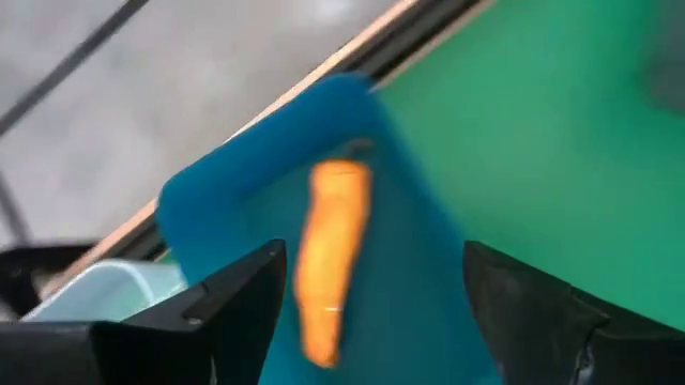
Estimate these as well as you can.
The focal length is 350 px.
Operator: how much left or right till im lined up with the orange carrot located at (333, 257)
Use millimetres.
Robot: 18 millimetres left.
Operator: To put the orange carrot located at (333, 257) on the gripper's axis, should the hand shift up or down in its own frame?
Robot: Down.
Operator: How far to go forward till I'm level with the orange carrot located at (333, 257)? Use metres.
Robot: 0.085 metres.
